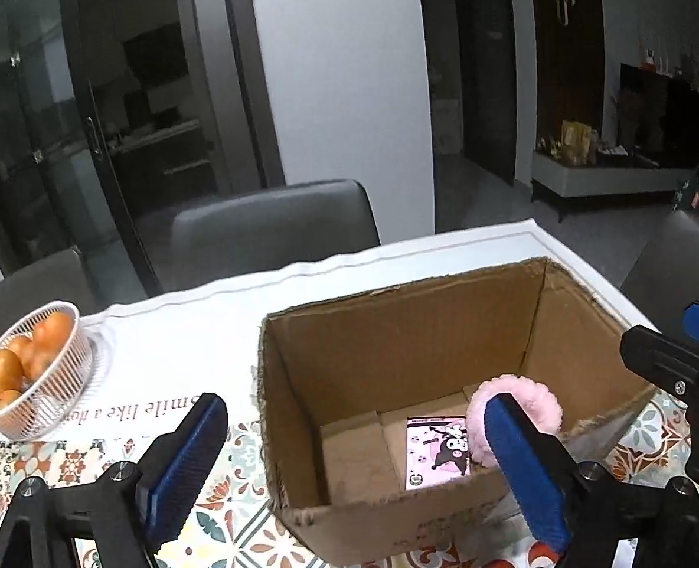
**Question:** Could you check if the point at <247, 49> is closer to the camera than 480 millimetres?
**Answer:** No.

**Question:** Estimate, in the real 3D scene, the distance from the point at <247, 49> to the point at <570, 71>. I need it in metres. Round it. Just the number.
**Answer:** 2.11

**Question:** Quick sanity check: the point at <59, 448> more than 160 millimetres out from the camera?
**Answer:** Yes.

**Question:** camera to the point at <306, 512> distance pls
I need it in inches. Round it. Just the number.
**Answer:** 5

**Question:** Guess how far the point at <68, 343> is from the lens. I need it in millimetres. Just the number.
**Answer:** 377

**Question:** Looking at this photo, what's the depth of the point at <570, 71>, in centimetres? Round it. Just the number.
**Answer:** 182

